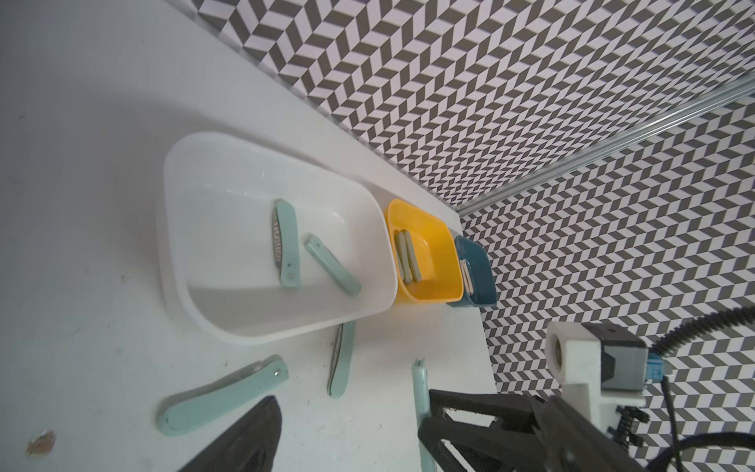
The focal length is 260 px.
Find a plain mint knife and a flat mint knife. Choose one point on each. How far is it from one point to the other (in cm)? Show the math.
Plain mint knife: at (334, 264), depth ≈ 37.2 cm
Flat mint knife: at (222, 402), depth ≈ 22.9 cm
Offset in the image plane ≈ 12.2 cm
Depth offset = 37.2 − 22.9 = 14.3 cm
Distance = √(offset in the image plane² + depth offset²) = √(12.2² + 14.3²) = 18.8 cm
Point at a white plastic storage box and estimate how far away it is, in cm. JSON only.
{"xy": [170, 228], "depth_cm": 18.9}
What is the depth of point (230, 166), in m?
0.266
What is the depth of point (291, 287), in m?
0.318
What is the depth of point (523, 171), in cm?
80.6
